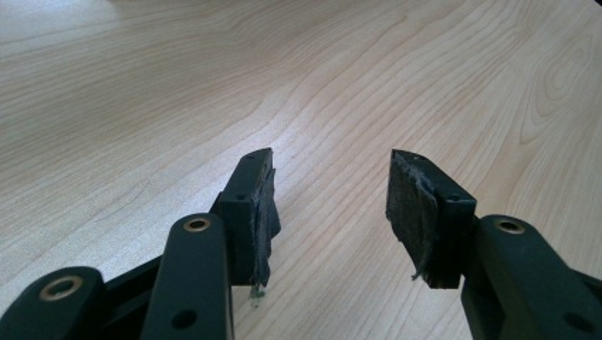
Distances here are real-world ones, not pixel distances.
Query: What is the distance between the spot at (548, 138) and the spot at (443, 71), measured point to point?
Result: 9.7 cm.
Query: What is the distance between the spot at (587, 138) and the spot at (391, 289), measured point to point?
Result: 23.8 cm.
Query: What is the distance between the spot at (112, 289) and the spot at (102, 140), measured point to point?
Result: 8.7 cm.
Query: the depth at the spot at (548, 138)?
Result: 23.3 cm.
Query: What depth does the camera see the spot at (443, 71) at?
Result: 22.7 cm.
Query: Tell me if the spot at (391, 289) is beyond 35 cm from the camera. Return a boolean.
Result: False
